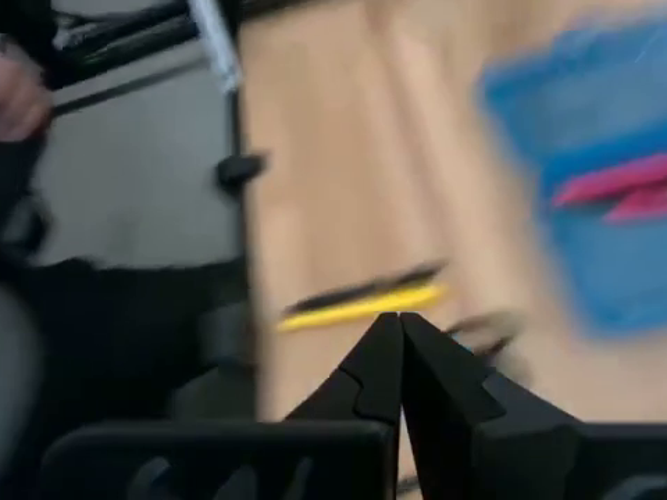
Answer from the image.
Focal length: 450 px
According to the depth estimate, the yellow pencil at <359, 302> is 373 millimetres from the camera.
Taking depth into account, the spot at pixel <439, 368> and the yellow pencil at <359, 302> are 301 millimetres apart.
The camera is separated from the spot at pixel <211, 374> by 381 millimetres.
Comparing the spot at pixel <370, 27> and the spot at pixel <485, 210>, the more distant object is the spot at pixel <370, 27>.
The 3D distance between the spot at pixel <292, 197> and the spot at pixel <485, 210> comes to 181 millimetres.
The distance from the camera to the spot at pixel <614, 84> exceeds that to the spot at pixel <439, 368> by 322 millimetres.
